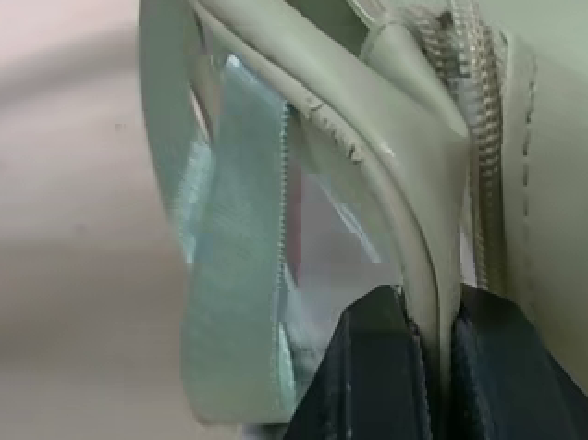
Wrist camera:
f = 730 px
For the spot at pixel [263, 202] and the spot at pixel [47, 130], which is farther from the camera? The farther one is the spot at pixel [47, 130].
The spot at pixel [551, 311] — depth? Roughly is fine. Maybe 4 inches.
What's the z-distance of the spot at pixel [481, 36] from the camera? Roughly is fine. 4 inches or so.
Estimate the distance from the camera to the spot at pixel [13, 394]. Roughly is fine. Its depth is about 11 inches.
